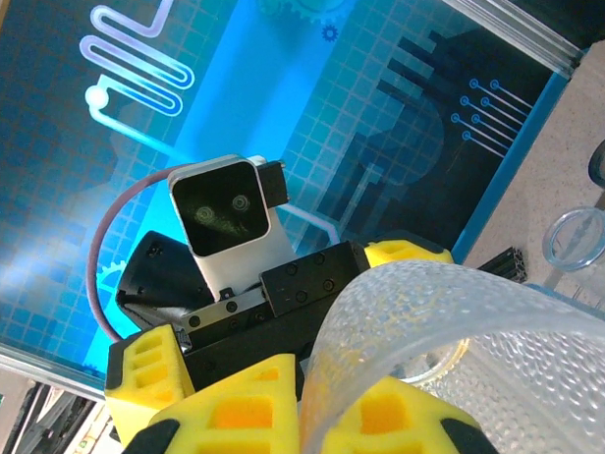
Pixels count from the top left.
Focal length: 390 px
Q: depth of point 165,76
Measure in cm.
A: Approximately 69.9 centimetres.
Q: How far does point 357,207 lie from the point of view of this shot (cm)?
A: Approximately 78.4 centimetres.
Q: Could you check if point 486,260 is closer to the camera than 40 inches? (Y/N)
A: Y.
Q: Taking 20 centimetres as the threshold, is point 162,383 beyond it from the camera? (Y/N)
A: N.
